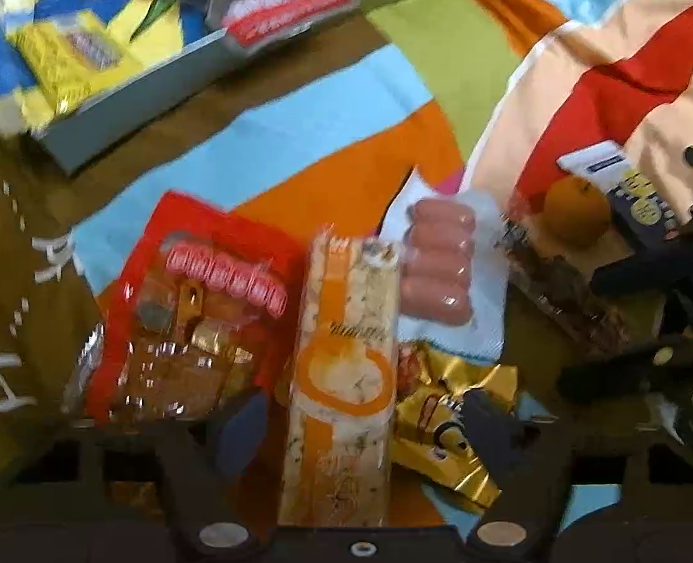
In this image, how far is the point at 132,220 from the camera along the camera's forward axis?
20.1 cm

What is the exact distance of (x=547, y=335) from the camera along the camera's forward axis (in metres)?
0.20

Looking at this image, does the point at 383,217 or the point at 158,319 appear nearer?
the point at 158,319

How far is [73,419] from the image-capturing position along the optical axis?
0.484ft

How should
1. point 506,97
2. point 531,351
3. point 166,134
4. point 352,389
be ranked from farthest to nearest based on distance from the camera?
point 506,97, point 166,134, point 531,351, point 352,389

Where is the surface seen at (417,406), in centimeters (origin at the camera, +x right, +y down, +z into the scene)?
(2.7, 4.9, 17.9)

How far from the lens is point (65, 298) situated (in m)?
0.18

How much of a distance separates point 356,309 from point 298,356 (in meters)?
0.03

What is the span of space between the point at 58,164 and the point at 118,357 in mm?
122

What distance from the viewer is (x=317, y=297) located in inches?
6.62

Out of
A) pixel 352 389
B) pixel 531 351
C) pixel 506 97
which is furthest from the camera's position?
pixel 506 97

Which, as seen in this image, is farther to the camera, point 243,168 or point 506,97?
point 506,97

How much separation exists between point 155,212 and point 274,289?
0.06 metres

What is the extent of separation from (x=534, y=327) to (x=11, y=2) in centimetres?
37.7

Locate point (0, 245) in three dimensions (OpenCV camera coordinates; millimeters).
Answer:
(-145, -15, 160)

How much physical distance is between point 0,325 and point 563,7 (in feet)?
1.28

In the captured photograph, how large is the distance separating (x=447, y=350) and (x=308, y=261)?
0.07 meters

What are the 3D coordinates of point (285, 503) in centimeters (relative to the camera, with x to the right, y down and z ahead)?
(-2.0, 7.0, 13.8)

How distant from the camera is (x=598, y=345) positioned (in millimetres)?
183

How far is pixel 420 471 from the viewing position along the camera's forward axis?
0.544 feet

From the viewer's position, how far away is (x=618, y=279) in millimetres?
189

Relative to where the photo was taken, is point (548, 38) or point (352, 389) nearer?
point (352, 389)

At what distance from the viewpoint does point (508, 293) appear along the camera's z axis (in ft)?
0.68
